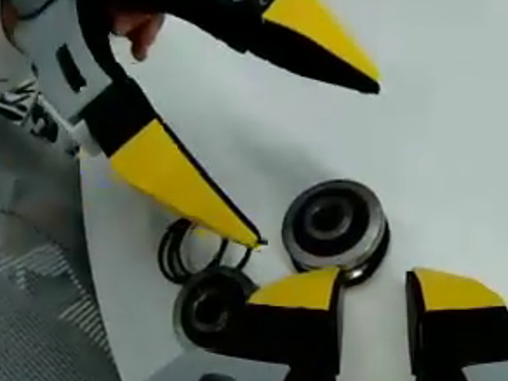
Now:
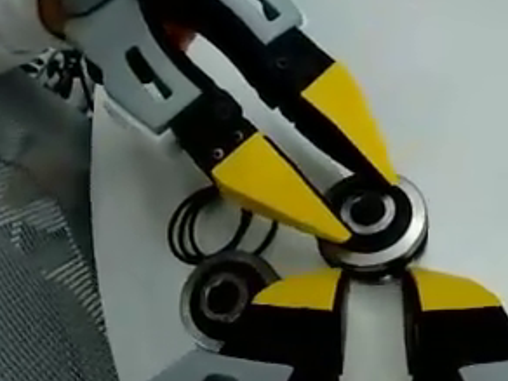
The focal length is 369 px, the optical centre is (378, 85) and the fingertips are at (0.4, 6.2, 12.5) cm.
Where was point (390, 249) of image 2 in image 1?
[350, 251]
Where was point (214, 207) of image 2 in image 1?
[195, 230]
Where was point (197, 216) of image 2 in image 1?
[182, 240]
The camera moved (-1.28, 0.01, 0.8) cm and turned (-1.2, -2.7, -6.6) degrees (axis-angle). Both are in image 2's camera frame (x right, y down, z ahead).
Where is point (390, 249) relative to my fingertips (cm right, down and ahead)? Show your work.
Match in image 1: (350, 251)
Lens distortion: too large to triangulate
Depth by eye ≈ 11.7 cm
Right of the camera ≈ 0.4 cm
Down from the camera ≈ 5.6 cm
From the fingertips = (right, down, depth) - fingertips = (0.4, 5.6, 11.7) - (0.4, 6.2, 12.5) = (0.0, -0.6, -0.8) cm
Between the fingers? yes
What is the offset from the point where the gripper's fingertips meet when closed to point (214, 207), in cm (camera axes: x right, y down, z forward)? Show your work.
Match in image 1: (195, 230)
Lens distortion: too large to triangulate
Depth by eye ≈ 16.0 cm
Right of the camera ≈ -7.9 cm
Down from the camera ≈ 6.0 cm
From the fingertips = (right, down, depth) - fingertips = (-7.9, 6.0, 16.0) - (0.4, 6.2, 12.5) = (-8.3, -0.2, 3.5) cm
Between the fingers? no
